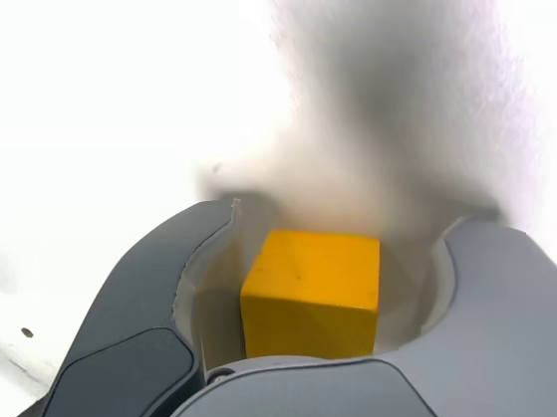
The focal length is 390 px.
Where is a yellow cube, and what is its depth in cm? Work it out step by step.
Position in the image: (314, 294)
Edge pixels: (241, 293), (379, 295)
Size in pixels = √((379 - 241)² + (295 - 293)²) = 138 px
True size ≈ 4.0 cm
Distance from the camera = focal length · true size / size in pixels = 390 · 4.0 / 138 = 11.3 cm
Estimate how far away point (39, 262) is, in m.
0.209
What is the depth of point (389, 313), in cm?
15.4
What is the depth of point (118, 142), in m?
0.153
